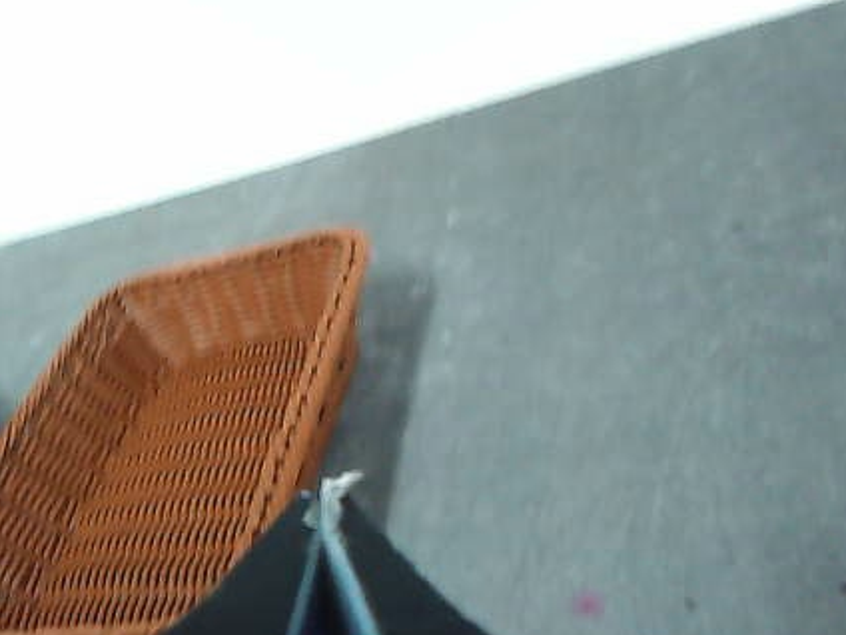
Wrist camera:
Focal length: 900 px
The brown woven basket seen at column 172, row 426 is positioned to the gripper's left.
